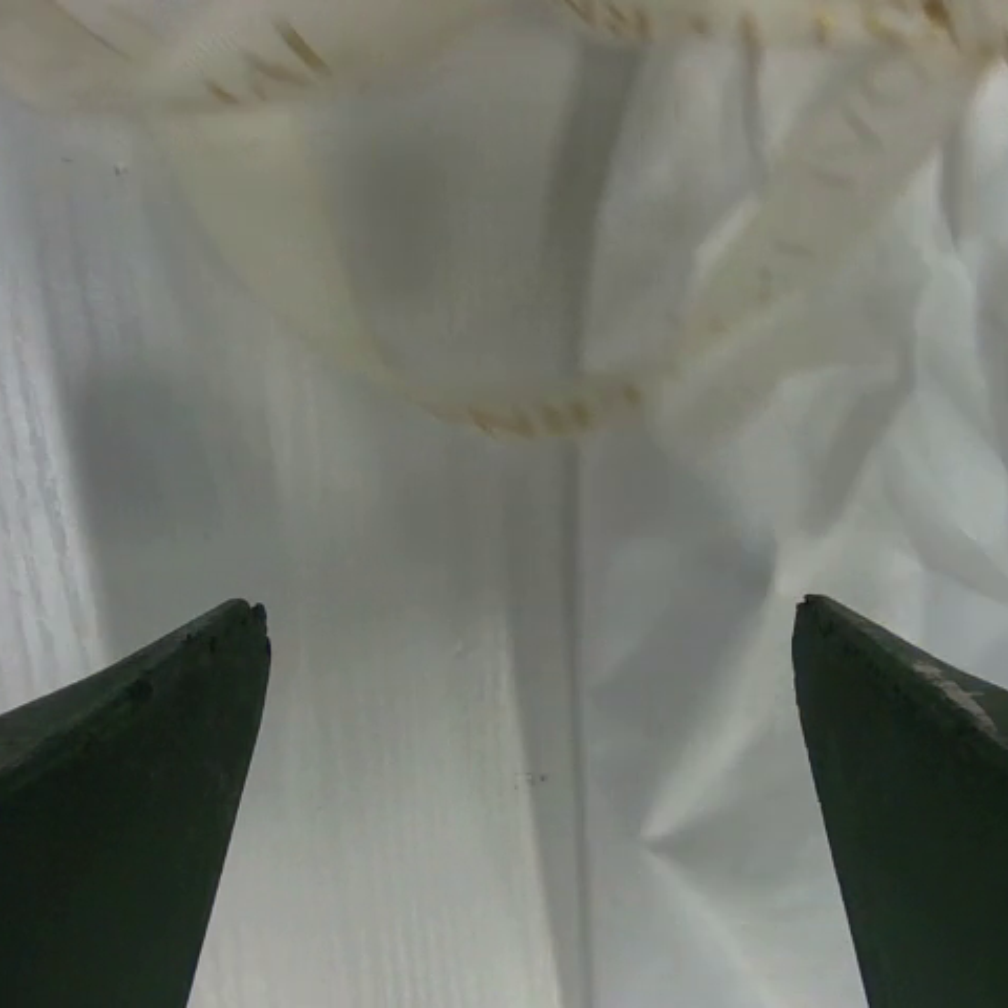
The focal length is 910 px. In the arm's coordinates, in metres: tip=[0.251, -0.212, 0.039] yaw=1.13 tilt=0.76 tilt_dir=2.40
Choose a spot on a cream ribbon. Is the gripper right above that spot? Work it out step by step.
Cream ribbon: pixel (204, 68)
Spot straight below the gripper: (485, 577)
Error right in the image ≈ -0.047 m
Error up in the image ≈ 0.090 m
Image right, in the arm's axes = (cos(yaw), sin(yaw)) = (cos(1.13), sin(1.13)) = (0.427, 0.904)
Image up, in the arm's axes = (-sin(yaw), cos(yaw)) = (-0.904, 0.427)
Move = error right × image right + error up × image up = -0.047 × (0.427, 0.904) + 0.090 × (-0.904, 0.427) = (-0.101, -0.004) m
Target = tip + move = (0.251, -0.212) + (-0.101, -0.004) = (0.150, -0.216) m
Distance to move = √((-0.101)² + (-0.004)²) = 0.101 m
Lined up (within 0.02 m)? 0.101 ≥ 0.02, so no
